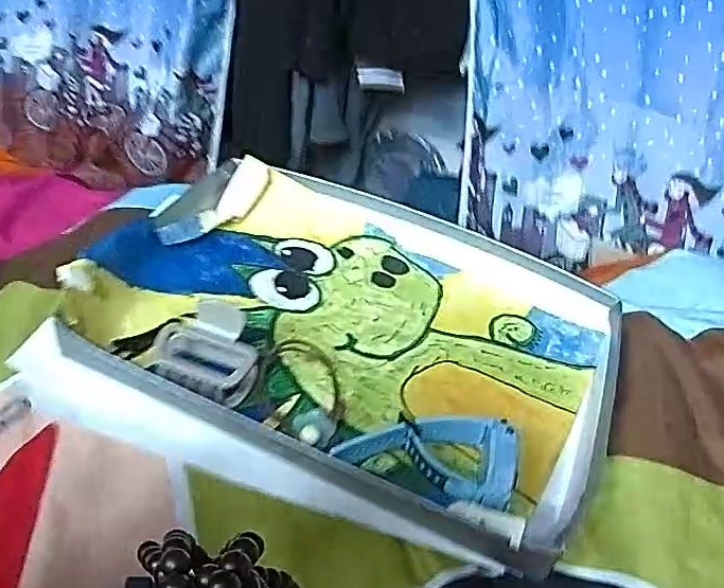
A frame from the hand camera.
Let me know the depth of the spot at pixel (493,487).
about 13.1in
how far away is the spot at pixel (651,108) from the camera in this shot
about 34.3in
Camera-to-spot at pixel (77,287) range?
about 16.0in
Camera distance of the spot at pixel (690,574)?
about 13.1in
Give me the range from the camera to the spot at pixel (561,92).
about 36.0in
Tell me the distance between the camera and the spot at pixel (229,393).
about 14.5in
